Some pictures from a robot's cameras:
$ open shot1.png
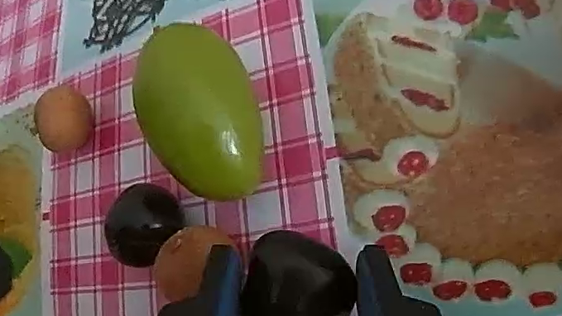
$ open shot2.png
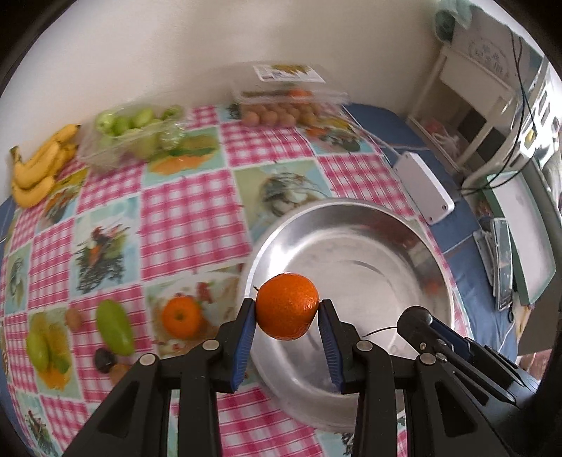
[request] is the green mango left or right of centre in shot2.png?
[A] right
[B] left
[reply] [B]
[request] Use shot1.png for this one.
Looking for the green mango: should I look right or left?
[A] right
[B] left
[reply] [B]
